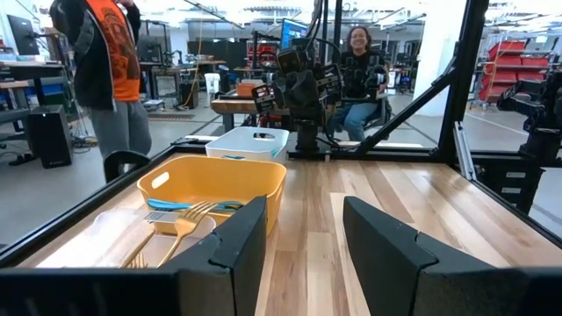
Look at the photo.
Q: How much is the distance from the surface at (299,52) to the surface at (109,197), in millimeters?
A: 459 mm.
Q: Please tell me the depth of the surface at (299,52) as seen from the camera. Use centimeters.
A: 57.6 cm.
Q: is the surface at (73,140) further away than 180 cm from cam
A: Yes.
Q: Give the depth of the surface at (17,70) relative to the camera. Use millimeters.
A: 3254 mm.
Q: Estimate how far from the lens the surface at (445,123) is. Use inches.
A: 28.2 in.
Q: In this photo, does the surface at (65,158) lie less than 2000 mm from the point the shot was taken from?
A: No.
